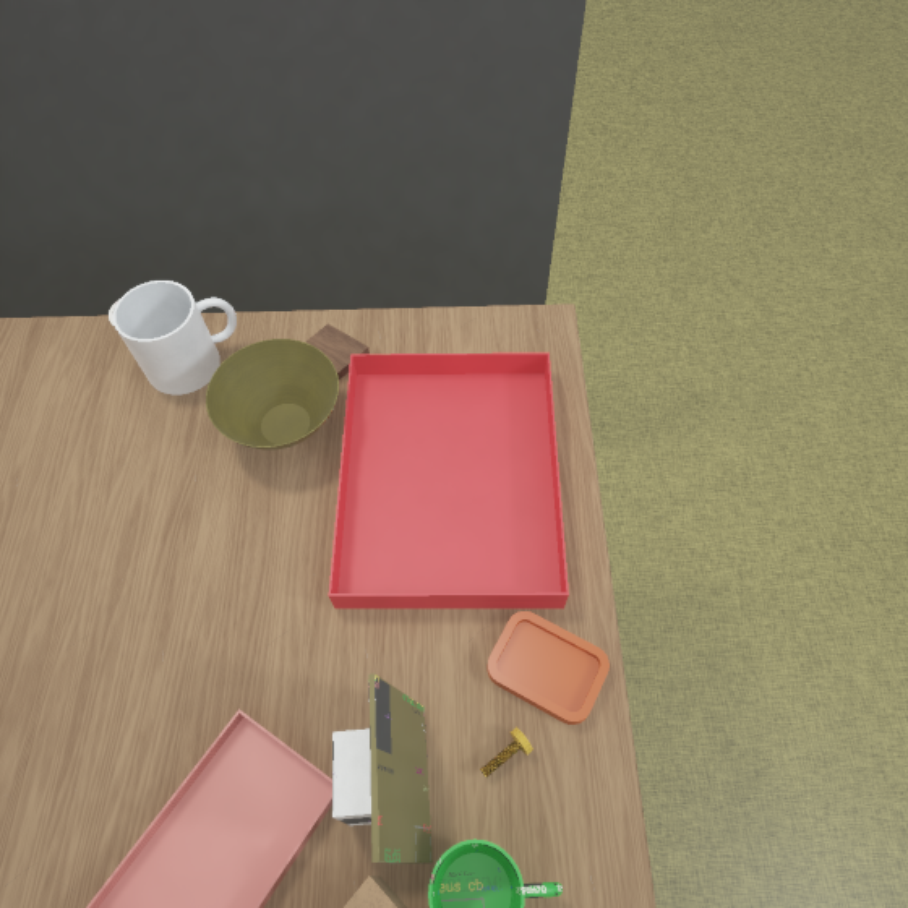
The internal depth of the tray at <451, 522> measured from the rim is 0.037 m.
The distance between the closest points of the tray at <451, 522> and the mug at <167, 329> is 0.147 m.
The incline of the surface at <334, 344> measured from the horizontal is 10°.
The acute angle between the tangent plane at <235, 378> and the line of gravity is 30°.
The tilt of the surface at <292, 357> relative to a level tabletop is 60°.
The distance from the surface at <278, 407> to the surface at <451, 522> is 0.252 m.
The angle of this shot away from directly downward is 30°.
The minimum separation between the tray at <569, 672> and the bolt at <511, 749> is 0.027 m.
